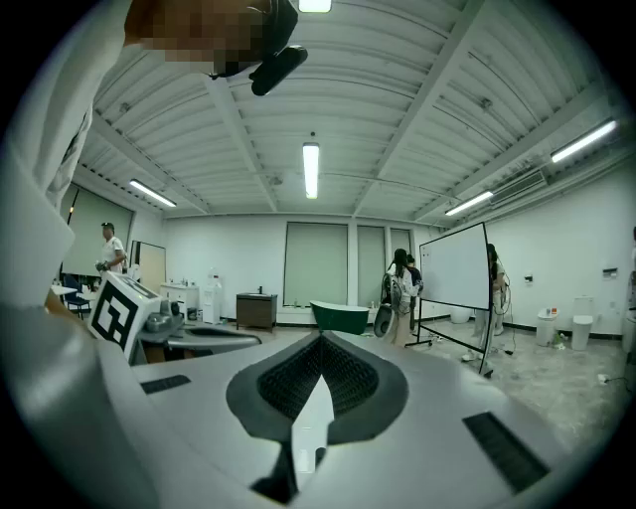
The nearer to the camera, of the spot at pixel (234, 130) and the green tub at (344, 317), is the spot at pixel (234, 130).
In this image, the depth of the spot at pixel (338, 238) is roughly 13 ft.
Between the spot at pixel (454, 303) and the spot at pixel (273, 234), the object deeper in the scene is the spot at pixel (273, 234).
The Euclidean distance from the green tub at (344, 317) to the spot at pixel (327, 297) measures 3 ft.
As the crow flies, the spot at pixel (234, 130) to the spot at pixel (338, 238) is 11 ft.
